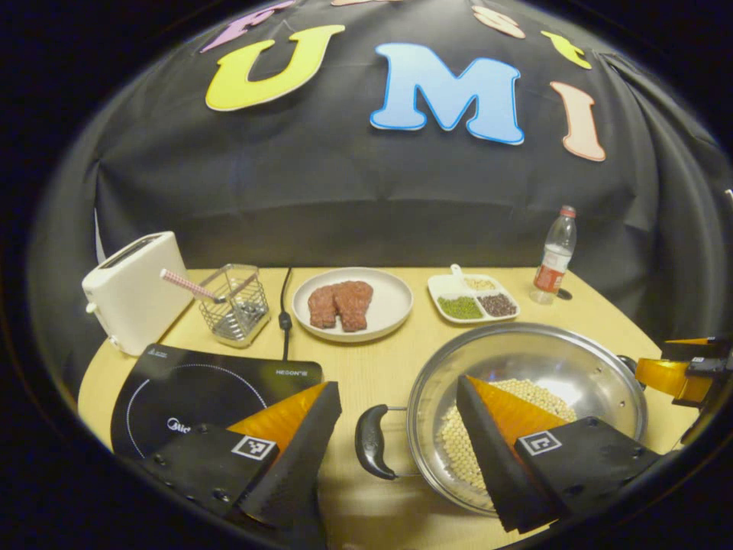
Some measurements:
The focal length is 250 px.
[INFO] estimated depth of the spot at pixel (317,360): 324 millimeters.
[INFO] camera range to the spot at pixel (295,448): 73 millimeters.
[INFO] the spot at pixel (563,153) to the spot at pixel (447,320) dist: 598 millimeters.
[INFO] estimated depth of the spot at pixel (563,153): 410 millimeters.
[INFO] depth to the spot at pixel (505,441): 64 millimeters.
